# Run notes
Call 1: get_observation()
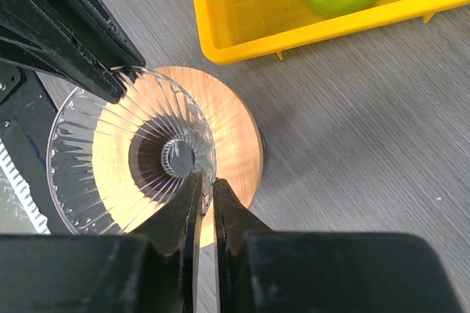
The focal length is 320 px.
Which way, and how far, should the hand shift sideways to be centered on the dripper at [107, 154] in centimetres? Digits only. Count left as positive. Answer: 6.6
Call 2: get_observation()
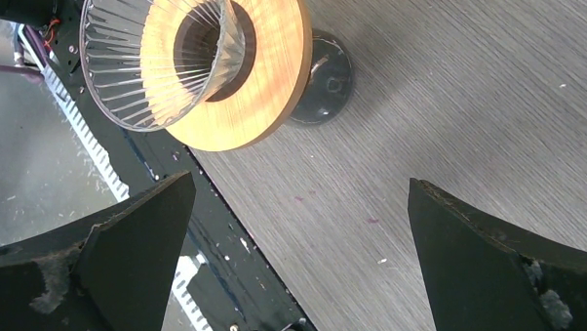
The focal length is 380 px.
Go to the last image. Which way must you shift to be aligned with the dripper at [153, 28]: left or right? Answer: left
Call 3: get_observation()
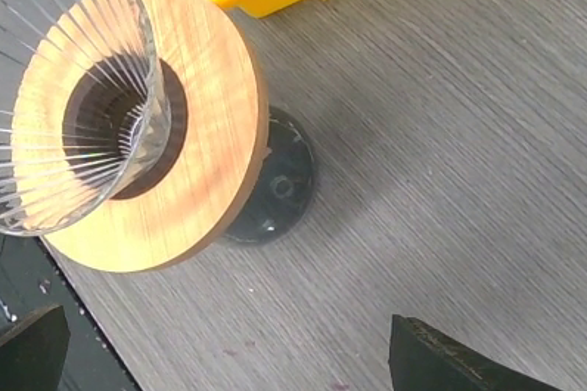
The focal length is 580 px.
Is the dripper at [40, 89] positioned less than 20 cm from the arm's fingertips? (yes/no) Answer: yes
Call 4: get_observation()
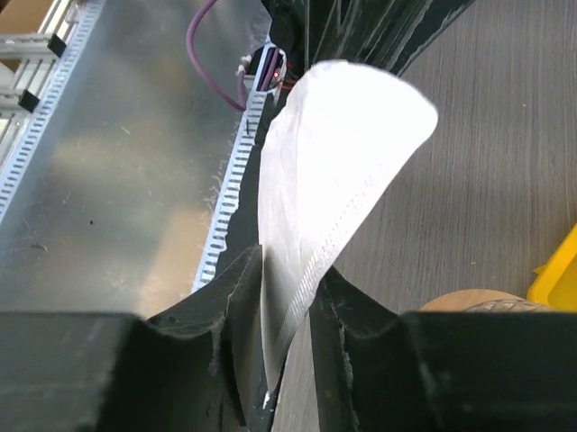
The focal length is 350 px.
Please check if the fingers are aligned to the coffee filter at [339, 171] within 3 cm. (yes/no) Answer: no
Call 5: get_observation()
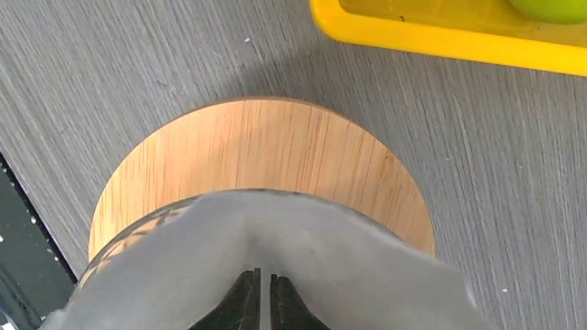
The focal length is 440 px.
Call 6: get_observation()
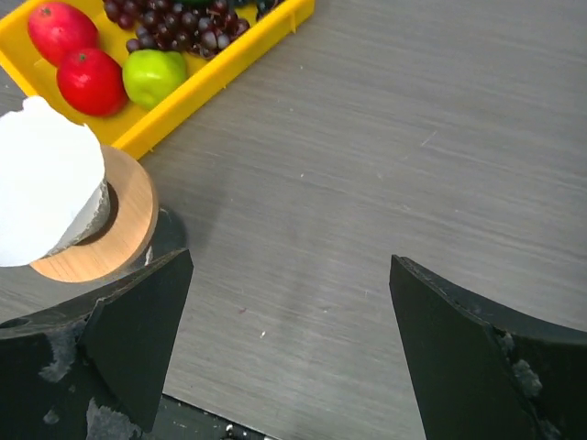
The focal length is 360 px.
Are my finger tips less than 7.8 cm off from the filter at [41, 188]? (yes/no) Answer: no
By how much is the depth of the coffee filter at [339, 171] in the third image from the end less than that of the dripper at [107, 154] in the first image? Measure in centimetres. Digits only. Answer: 9.0
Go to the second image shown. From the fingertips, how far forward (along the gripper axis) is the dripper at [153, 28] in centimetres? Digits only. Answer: 12.6
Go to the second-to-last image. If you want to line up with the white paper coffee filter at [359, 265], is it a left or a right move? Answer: right
